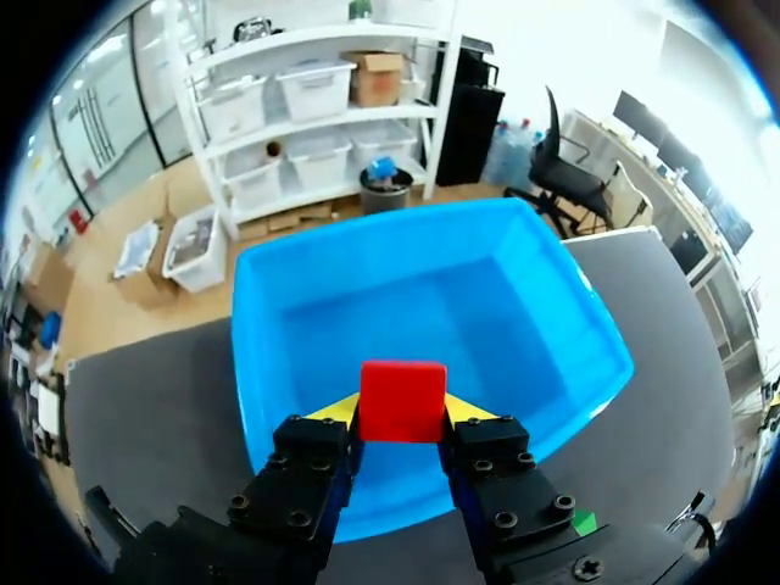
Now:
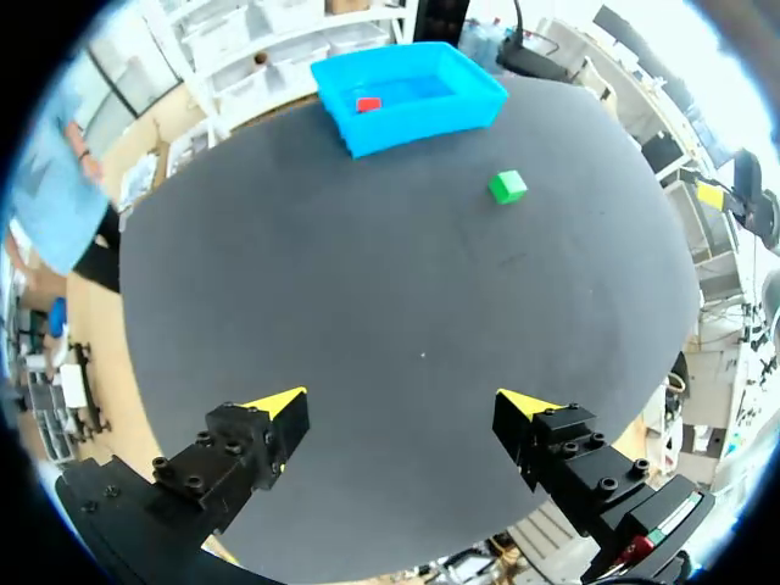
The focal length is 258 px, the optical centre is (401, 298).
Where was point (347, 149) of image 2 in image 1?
hidden
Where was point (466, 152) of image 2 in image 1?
hidden
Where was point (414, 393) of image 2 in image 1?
out of view
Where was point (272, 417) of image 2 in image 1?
on the gripper
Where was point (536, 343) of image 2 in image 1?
out of view
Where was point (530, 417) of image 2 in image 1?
on the gripper
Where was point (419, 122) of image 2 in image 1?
hidden
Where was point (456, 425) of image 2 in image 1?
out of view
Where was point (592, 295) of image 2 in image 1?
out of view
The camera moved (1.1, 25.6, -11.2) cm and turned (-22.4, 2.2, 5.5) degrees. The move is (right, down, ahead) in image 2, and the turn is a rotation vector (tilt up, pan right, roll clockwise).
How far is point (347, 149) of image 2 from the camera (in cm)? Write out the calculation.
Match in image 1: hidden, so can't triangulate
Depth by eye ≈ 28.4 cm
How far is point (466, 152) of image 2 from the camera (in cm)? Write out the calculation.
Match in image 1: hidden, so can't triangulate
Depth by eye ≈ 29.8 cm
